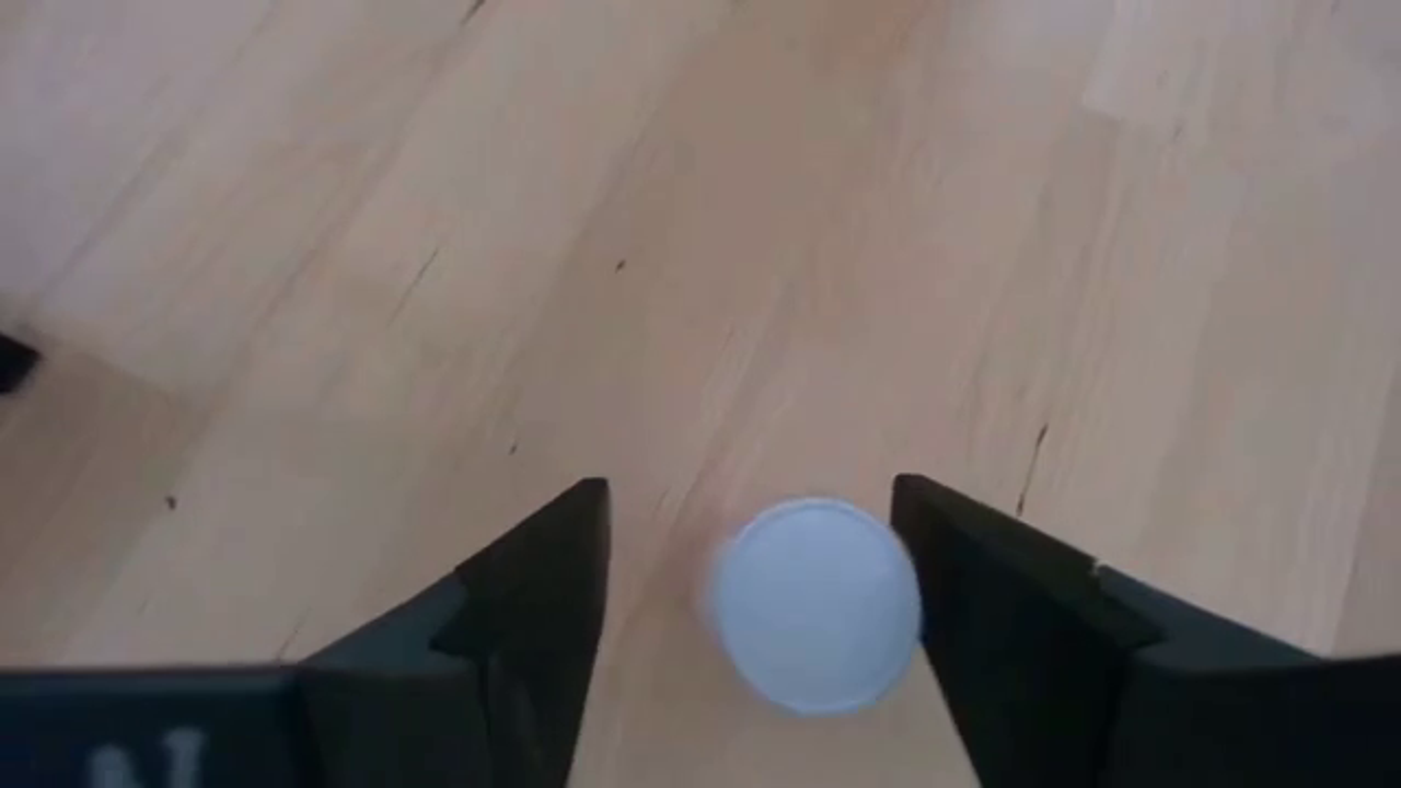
Input: Please work out how wide the white cap at [815, 607] is.
1. 3 cm 2. 4 cm
Output: 1
Input: How far does the camera sit from the white cap at [815, 607]?
1. 9 cm 2. 4 cm 3. 6 cm 4. 13 cm
Output: 1
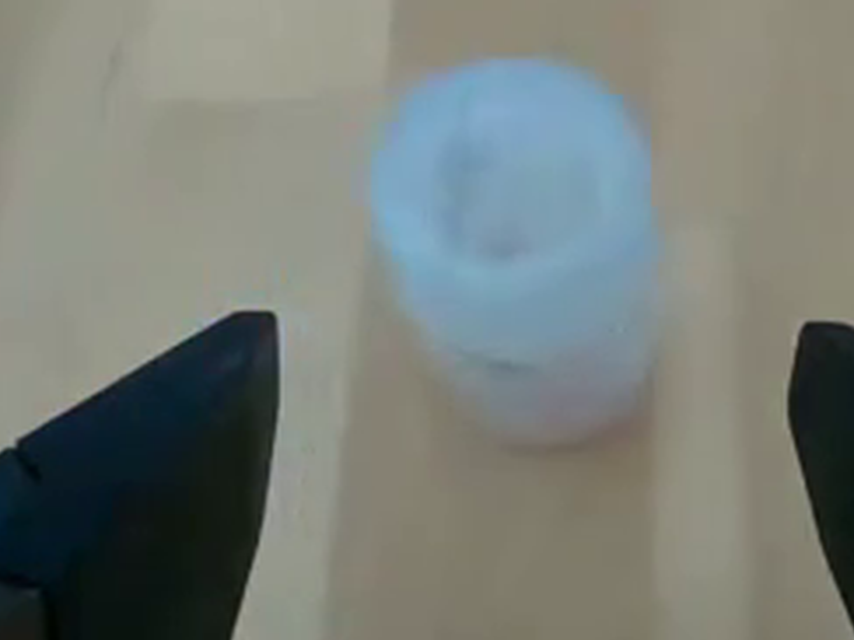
Input: Please work out how wide the translucent grey medicine bottle at [512, 246] is.
1. 3 cm 2. 6 cm
Output: 1
Input: How far does the camera sit from the translucent grey medicine bottle at [512, 246]?
1. 5 cm 2. 12 cm 3. 8 cm
Output: 2
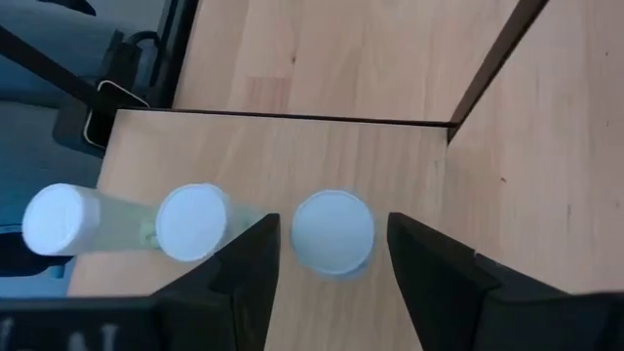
Input: How far does the camera sit from the upright white-capped bottle at [332, 232]?
1. 16 cm 2. 6 cm 3. 26 cm 4. 10 cm
Output: 4
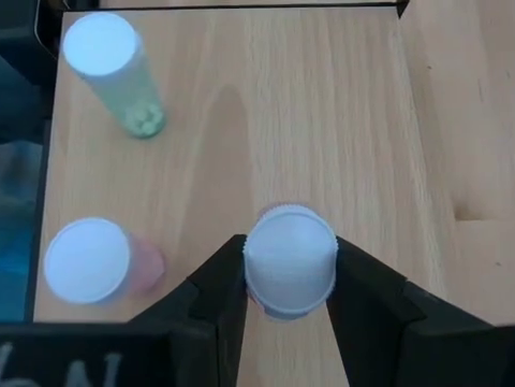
Input: How far does the camera sit from the white-capped pinkish bottle at [289, 263]?
1. 9 cm 2. 17 cm
Output: 1
